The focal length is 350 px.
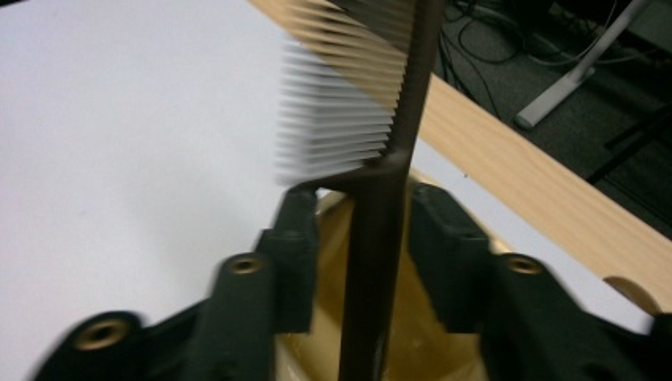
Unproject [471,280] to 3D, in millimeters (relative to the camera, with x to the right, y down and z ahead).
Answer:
(30, 20, 75)

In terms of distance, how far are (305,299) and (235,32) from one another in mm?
328

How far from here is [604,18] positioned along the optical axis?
1327 mm

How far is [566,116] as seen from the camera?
4.175 ft

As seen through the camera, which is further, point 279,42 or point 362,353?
point 279,42

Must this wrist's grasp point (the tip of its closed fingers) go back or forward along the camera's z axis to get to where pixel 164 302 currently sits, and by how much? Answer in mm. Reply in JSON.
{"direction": "forward", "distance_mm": 87}

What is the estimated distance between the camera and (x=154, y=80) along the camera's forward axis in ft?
0.96

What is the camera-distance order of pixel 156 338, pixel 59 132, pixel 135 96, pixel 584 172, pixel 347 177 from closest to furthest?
pixel 156 338, pixel 347 177, pixel 59 132, pixel 135 96, pixel 584 172

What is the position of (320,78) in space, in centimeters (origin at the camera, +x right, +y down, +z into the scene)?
(-0.4, -3.1, 9.6)

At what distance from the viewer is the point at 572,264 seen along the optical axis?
233mm

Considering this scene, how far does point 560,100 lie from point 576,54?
0.33 metres

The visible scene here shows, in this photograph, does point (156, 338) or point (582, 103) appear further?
point (582, 103)

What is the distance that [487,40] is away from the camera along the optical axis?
147.2 cm

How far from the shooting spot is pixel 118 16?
33.1 centimetres

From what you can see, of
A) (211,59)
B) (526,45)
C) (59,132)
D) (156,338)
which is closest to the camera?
(156,338)

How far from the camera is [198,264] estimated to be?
213 mm

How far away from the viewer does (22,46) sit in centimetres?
29.8

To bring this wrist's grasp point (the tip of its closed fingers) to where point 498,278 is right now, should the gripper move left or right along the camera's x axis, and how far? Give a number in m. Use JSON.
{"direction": "right", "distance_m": 0.023}

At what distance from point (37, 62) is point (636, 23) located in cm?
154.7

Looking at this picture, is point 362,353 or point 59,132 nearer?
point 362,353

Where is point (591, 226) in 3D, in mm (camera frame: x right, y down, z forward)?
(209, 30, 279)

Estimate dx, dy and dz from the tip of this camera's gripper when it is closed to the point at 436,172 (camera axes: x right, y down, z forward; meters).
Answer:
(0.070, -0.020, 0.154)

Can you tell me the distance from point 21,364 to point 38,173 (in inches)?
4.88

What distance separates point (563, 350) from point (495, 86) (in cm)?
146.7

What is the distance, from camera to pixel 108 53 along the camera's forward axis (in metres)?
0.30

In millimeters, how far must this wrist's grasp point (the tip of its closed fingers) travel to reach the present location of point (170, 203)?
170

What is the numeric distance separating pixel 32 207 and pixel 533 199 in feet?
1.21
